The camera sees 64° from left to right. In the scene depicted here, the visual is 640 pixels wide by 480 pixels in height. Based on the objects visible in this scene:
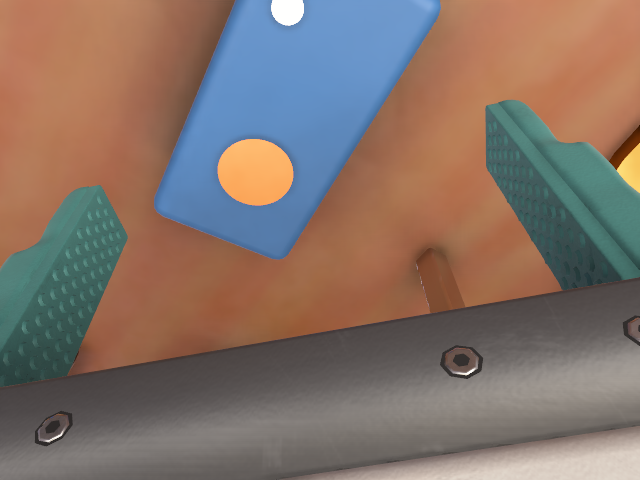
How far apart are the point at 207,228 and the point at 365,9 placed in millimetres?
101

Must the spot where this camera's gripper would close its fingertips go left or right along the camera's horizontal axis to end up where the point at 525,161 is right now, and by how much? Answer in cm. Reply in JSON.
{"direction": "right", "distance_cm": 5.4}

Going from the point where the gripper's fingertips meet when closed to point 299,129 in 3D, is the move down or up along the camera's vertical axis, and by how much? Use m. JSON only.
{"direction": "up", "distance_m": 0.020}

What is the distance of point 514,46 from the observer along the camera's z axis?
0.21 meters

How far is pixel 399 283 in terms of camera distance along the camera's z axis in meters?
0.29

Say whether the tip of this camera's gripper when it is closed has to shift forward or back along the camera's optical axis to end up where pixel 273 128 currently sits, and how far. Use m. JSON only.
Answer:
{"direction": "forward", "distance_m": 0.031}

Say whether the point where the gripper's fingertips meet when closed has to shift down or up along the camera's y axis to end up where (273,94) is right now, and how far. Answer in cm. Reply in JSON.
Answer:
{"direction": "up", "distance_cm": 3.1}

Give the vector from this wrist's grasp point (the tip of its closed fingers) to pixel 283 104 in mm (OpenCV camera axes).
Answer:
(-5, -28, 26)

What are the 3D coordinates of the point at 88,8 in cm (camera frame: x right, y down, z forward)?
(-8.9, -8.9, 19.9)

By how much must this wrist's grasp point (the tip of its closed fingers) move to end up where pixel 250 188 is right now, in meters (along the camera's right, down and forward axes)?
(-0.019, 0.000, 0.044)

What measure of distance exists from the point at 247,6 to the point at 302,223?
0.08 meters

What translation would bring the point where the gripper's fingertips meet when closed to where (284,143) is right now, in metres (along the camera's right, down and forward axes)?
(-0.005, -0.016, 0.035)

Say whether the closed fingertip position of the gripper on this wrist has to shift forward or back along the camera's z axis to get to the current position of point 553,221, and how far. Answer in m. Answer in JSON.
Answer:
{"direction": "back", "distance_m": 0.045}

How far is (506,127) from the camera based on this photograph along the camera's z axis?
12.8 centimetres

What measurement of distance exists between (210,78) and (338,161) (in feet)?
0.18

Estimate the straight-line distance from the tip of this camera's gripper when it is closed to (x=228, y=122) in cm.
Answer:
4.4

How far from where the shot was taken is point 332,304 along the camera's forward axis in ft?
0.97

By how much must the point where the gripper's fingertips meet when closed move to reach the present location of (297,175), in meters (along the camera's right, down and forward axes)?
(-0.001, -0.005, 0.043)

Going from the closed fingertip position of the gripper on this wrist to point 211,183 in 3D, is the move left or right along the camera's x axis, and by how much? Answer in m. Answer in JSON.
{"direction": "left", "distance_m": 0.034}

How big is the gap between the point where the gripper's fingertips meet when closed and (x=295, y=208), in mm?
52
